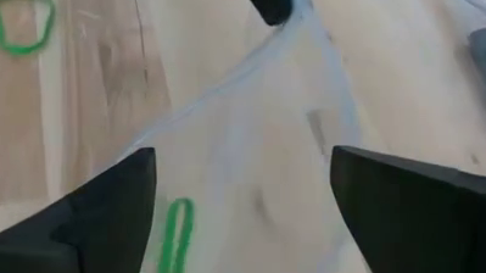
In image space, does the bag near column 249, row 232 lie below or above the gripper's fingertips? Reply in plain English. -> In the photo, the bag near column 249, row 232 is below the gripper's fingertips.
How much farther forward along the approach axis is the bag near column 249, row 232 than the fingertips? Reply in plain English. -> About 99 millimetres, forward only.
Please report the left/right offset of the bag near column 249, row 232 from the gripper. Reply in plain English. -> Roughly 15 millimetres right.
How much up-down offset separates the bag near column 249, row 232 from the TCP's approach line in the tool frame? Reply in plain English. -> Go 107 millimetres down.
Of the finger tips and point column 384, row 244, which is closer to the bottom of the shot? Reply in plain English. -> Point column 384, row 244 is closer to the bottom edge than the finger tips.
